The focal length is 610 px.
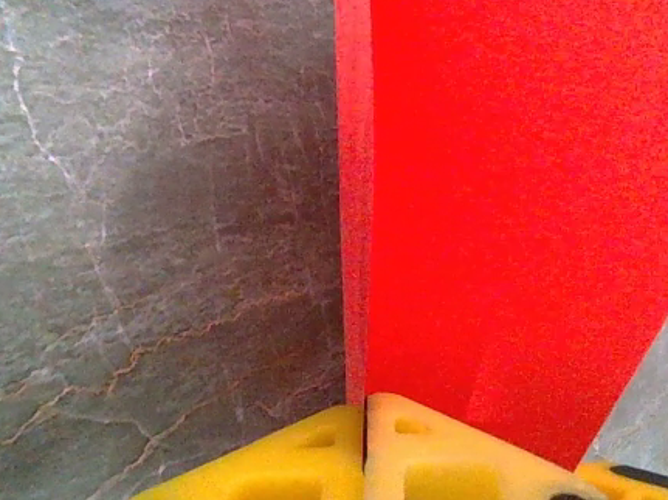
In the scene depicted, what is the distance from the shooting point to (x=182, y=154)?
0.104 metres

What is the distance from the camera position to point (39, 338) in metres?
0.094

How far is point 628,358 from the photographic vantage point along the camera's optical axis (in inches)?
5.53

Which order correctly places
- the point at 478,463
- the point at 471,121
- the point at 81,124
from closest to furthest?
1. the point at 478,463
2. the point at 81,124
3. the point at 471,121

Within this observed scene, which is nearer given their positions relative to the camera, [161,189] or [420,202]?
[161,189]

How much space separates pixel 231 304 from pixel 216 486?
1.90 inches

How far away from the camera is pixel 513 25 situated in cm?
11.4

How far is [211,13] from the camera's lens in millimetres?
103

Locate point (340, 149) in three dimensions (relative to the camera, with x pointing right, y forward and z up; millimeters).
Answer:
(1, 123, 20)

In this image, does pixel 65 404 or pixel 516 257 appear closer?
pixel 65 404

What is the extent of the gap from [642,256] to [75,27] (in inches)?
4.67

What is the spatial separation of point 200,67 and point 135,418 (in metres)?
0.060

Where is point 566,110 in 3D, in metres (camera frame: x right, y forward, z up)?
(0.047, 0.120, 0.028)

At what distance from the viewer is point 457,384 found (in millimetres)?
137

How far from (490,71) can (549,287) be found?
4.9 centimetres

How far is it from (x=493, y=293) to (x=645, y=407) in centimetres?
16.0

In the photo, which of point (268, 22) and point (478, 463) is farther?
point (268, 22)

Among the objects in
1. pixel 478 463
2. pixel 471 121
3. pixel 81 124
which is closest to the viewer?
pixel 478 463

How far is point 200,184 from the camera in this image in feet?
0.350

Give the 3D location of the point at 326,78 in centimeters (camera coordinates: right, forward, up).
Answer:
(-0.1, 12.1, 3.5)

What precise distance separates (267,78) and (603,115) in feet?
0.223

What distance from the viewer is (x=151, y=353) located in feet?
0.346

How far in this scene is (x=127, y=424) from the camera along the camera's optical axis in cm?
10.5
